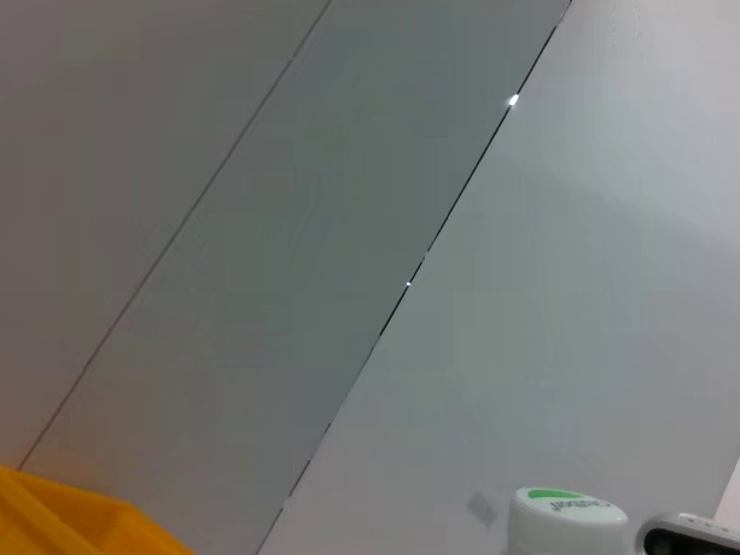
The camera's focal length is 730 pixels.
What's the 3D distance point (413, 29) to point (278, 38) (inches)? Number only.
7.6
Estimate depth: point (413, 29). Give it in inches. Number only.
27.0
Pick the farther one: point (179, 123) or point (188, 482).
point (188, 482)
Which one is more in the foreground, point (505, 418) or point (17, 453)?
point (17, 453)
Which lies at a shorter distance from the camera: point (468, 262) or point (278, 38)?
point (278, 38)
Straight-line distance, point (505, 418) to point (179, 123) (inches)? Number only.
19.6
